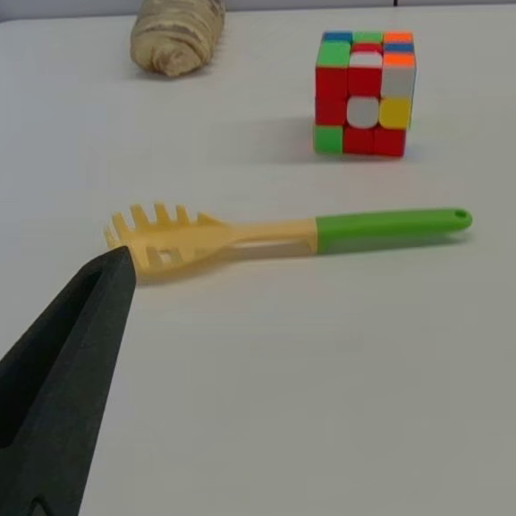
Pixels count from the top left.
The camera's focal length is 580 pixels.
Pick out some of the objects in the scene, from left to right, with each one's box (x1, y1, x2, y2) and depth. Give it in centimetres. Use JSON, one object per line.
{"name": "yellow green pasta spoon", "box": [104, 203, 472, 276], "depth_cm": 27.4}
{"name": "rubik's cube", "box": [314, 31, 416, 156], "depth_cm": 32.2}

